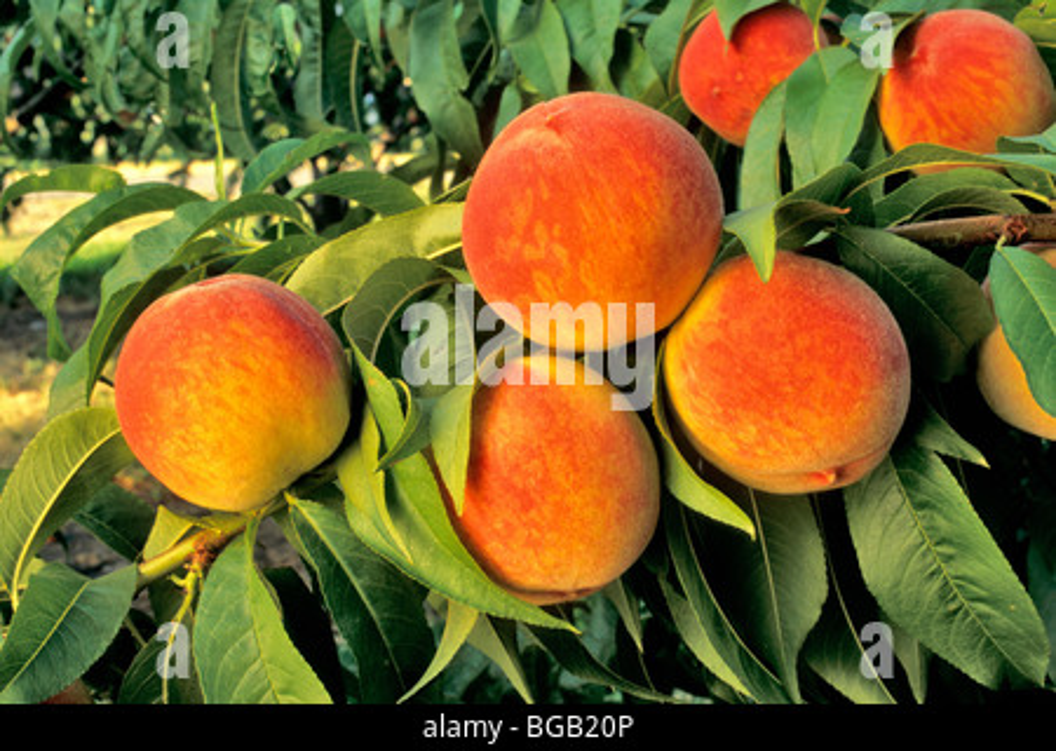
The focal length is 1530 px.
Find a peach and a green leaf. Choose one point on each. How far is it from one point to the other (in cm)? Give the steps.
Peach: pixel (592, 221), depth ≈ 43.0 cm
Green leaf: pixel (418, 517), depth ≈ 43.5 cm
Gap in the image plane ≈ 9.7 cm
Depth gap = 43.5 − 43.0 = 0.5 cm
Straight-line distance = √(gap in the image plane² + depth gap²) = √(9.7² + 0.5²) = 9.7 cm
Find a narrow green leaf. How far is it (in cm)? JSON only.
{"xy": [777, 580], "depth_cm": 47.6}
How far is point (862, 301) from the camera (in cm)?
44.3
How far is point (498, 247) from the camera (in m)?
0.44
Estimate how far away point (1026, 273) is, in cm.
43.5
